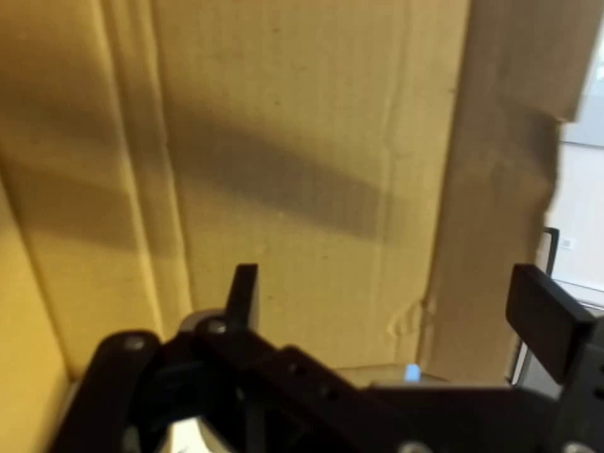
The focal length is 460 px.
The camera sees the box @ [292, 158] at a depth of one hundred seventy-seven millimetres.
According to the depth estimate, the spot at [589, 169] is two thousand five hundred thirty-eight millimetres from the camera.
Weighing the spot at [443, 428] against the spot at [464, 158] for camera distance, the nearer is the spot at [443, 428].
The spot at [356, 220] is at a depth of one hundred ninety millimetres.
